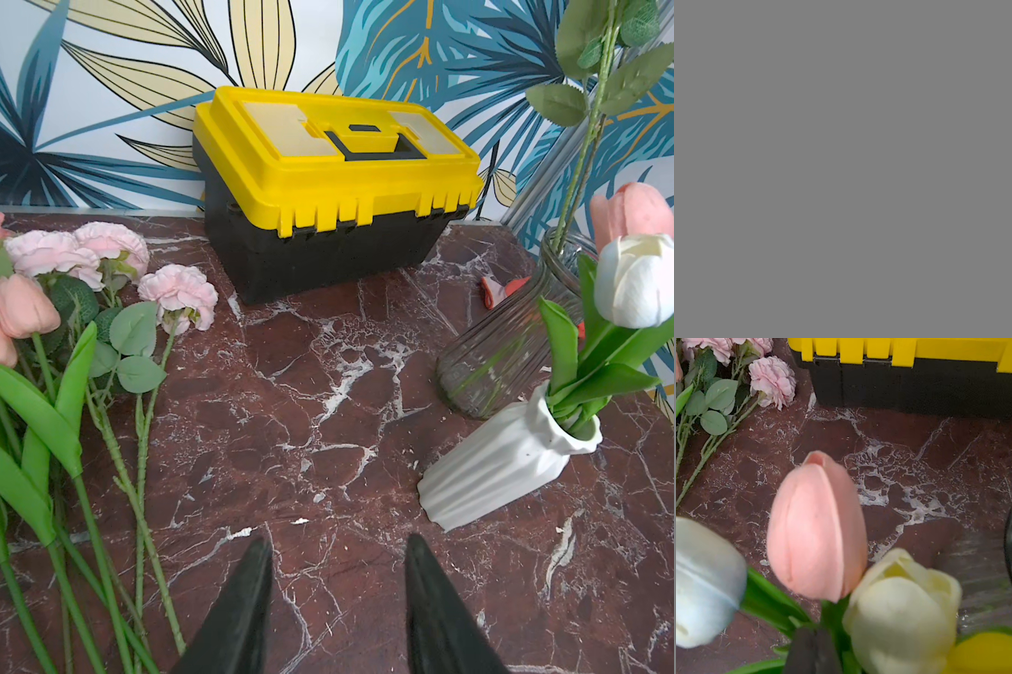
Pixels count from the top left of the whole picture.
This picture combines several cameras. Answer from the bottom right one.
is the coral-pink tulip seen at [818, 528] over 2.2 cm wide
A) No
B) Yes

B) Yes

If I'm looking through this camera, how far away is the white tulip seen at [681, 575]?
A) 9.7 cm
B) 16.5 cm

A) 9.7 cm

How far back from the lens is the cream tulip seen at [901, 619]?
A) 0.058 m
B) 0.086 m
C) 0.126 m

B) 0.086 m

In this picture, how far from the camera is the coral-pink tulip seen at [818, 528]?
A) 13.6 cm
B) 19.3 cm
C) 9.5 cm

C) 9.5 cm

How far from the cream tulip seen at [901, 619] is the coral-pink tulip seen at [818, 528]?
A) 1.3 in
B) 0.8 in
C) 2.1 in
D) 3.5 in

A) 1.3 in

